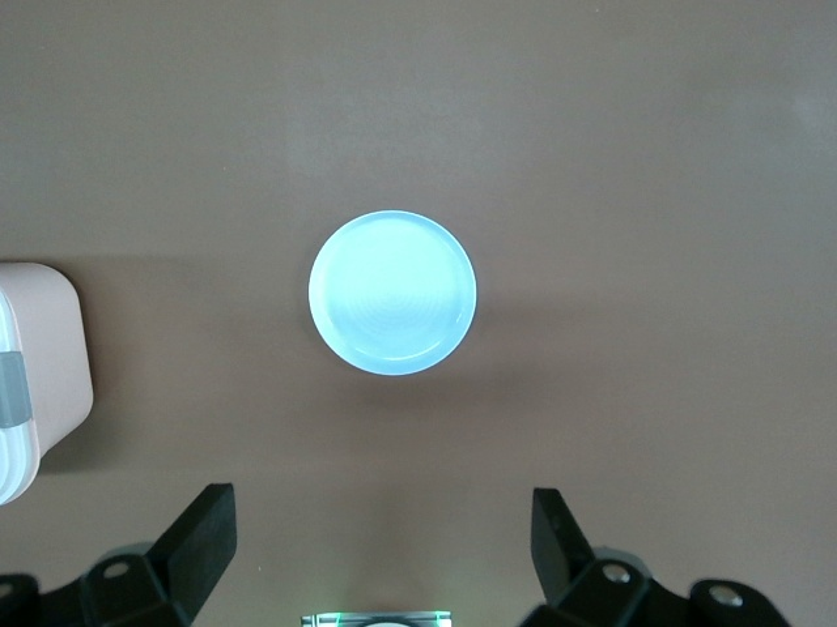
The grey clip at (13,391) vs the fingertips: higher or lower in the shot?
higher

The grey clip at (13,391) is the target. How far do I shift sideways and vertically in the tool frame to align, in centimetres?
33.6 cm to the left, then 3.6 cm down

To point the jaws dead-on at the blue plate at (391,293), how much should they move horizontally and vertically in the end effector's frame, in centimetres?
1.9 cm to the left, then 3.7 cm up

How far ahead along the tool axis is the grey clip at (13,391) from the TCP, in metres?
0.266 m

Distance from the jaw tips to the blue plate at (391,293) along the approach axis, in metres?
0.417 m

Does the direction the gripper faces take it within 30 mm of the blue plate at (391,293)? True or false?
false

